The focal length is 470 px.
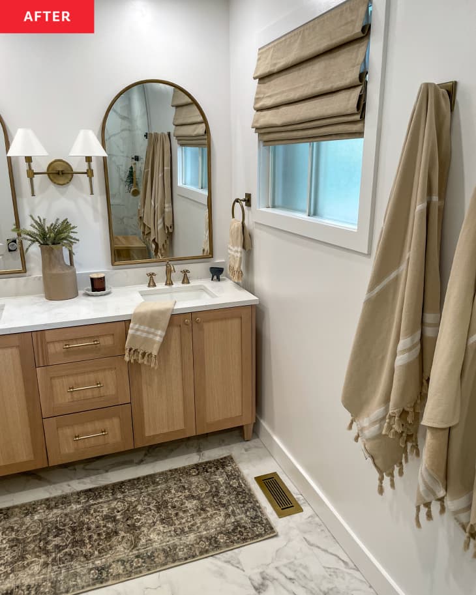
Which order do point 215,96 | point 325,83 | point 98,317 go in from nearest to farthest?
point 325,83, point 98,317, point 215,96

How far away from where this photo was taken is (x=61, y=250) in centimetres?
234

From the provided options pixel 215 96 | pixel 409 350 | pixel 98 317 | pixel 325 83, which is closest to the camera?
pixel 409 350

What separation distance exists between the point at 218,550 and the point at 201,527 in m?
0.14

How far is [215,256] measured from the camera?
2.82 metres

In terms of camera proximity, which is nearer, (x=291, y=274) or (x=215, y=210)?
(x=291, y=274)

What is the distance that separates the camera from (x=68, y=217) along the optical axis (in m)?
2.46

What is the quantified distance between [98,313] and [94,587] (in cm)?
109

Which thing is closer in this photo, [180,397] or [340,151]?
[340,151]

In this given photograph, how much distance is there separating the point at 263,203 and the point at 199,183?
47 centimetres

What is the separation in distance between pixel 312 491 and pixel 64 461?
1.16 meters

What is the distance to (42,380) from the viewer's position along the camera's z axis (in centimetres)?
210

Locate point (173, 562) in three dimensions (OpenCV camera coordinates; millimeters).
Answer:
(-256, 1044, 1866)

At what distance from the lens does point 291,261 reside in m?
2.12

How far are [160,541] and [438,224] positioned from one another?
5.38ft

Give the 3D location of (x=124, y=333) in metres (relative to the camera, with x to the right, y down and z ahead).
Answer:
(-0.53, 0.17, 2.19)

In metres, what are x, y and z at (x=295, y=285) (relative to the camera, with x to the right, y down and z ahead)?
(0.26, -0.06, 2.12)

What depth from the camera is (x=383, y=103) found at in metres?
1.47

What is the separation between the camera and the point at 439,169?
1.24 metres

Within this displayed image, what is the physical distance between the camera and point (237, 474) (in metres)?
2.37

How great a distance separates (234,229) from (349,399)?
1.27 m

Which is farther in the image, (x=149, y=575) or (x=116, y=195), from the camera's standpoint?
(x=116, y=195)

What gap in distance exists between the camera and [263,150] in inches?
91.3
